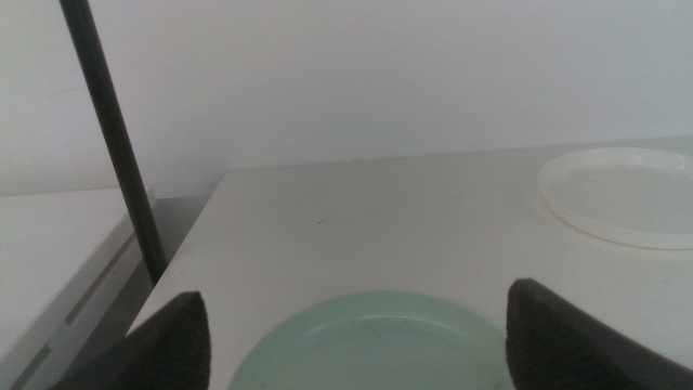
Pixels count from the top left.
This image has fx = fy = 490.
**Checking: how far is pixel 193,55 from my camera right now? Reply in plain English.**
In this image, the depth of pixel 193,55 is roughly 60.0 cm.

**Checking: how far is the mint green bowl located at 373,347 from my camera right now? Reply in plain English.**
In this image, the depth of the mint green bowl located at 373,347 is roughly 34.0 cm.

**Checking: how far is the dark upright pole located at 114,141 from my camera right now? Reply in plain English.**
In this image, the depth of the dark upright pole located at 114,141 is roughly 40.5 cm.

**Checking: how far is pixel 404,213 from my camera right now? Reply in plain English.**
In this image, the depth of pixel 404,213 is roughly 51.5 cm.

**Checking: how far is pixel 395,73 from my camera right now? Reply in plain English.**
In this image, the depth of pixel 395,73 is roughly 60.5 cm.

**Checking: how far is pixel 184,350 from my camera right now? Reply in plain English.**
In this image, the depth of pixel 184,350 is roughly 10.1 cm.

